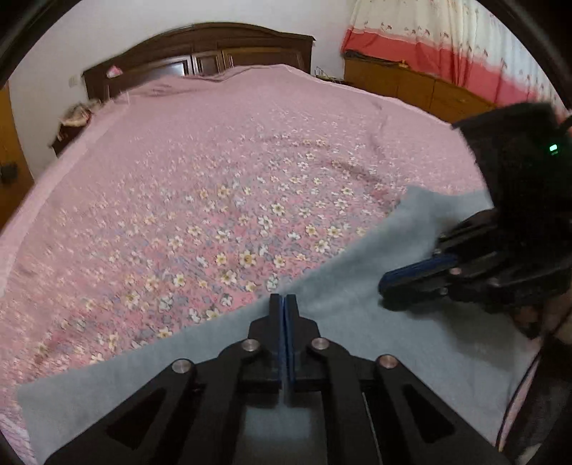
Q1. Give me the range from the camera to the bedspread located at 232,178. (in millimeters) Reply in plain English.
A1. The bedspread located at 232,178 has a depth from the camera of 209 millimeters.

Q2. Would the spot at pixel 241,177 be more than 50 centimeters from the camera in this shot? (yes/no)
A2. no

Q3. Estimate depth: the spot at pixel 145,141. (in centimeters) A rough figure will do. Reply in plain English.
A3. Relative to the camera, the spot at pixel 145,141 sits at a depth of 33 centimeters.

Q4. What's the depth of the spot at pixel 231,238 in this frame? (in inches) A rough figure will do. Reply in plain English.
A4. From the lens, the spot at pixel 231,238 is about 6 inches away.

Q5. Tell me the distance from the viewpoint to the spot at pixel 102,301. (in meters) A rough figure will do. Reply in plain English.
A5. The range from the camera to the spot at pixel 102,301 is 0.11 meters.

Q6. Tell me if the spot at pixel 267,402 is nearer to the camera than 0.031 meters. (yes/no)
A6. no

